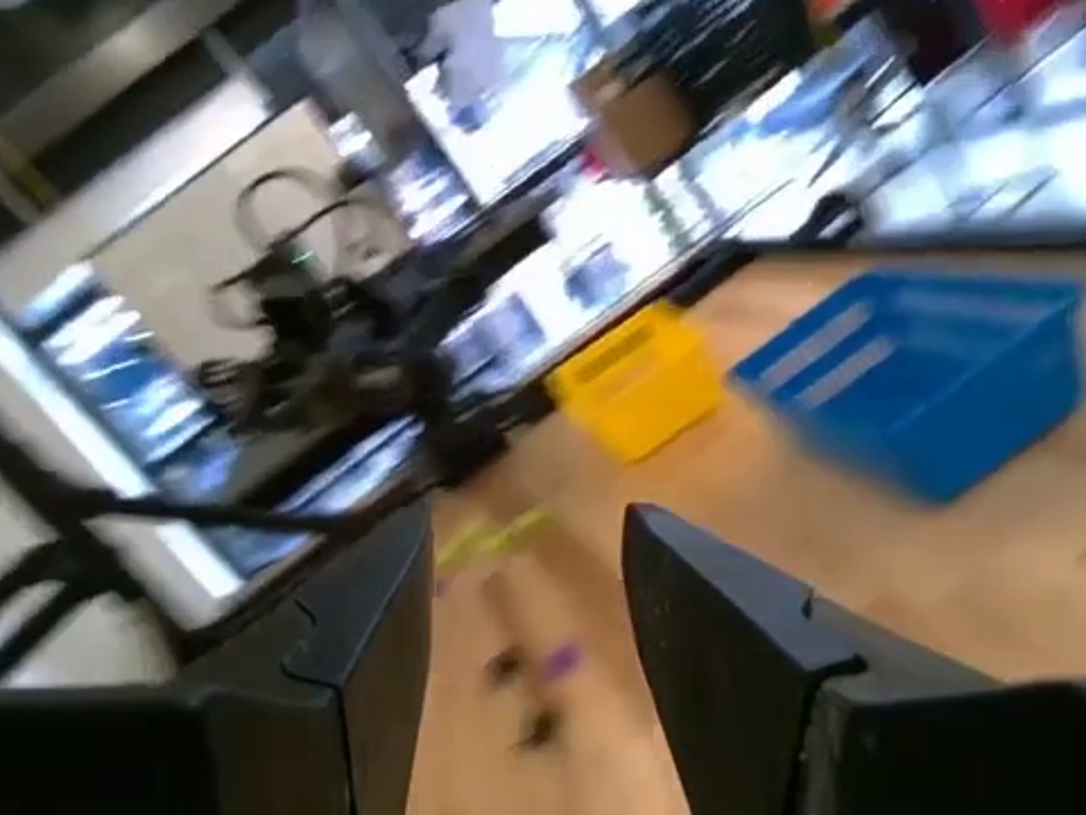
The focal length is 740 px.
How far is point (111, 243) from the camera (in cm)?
272.1
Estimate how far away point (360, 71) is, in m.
2.567
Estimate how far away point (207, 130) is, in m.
2.662
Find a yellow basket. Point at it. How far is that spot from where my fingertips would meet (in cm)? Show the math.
Where the fingertips would meet: pixel (538, 534), depth ≈ 10.9 cm
Yellow basket: pixel (639, 385), depth ≈ 53.8 cm
Ahead = object depth - fingertip depth = 53.8 - 10.9 = 42.9 cm
Right of the fingertips ≈ 11.5 cm
Down from the fingertips ≈ -3.5 cm
Straight-line distance = √(ahead² + right² + down²) = √(42.9² + 11.5² + (-3.5)²) = 44.6 cm
